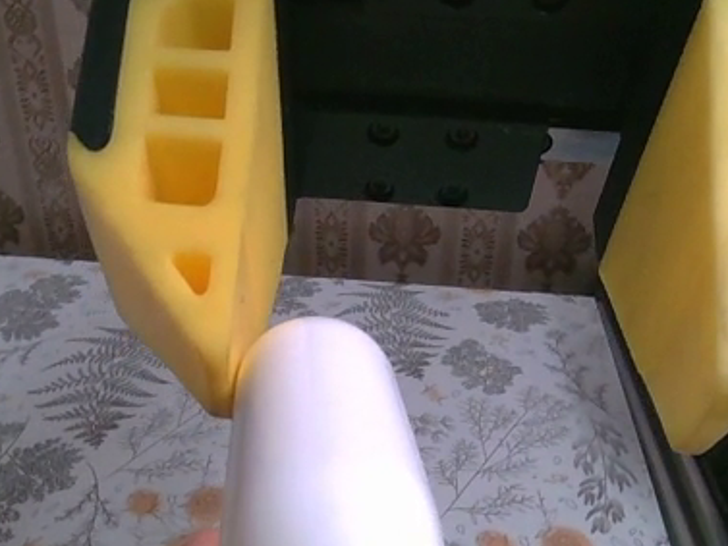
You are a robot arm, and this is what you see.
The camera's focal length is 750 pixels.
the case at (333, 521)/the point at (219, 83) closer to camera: The case at (333, 521)
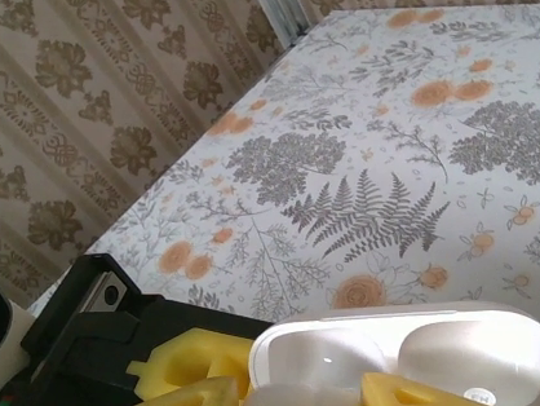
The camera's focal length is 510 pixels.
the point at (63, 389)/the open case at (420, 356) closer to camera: The open case at (420, 356)
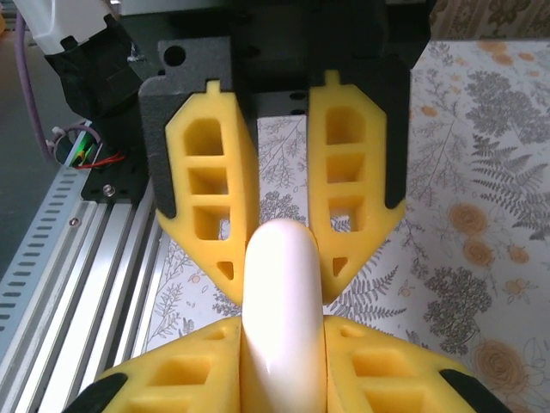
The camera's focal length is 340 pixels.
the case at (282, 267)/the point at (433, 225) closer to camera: The case at (282, 267)
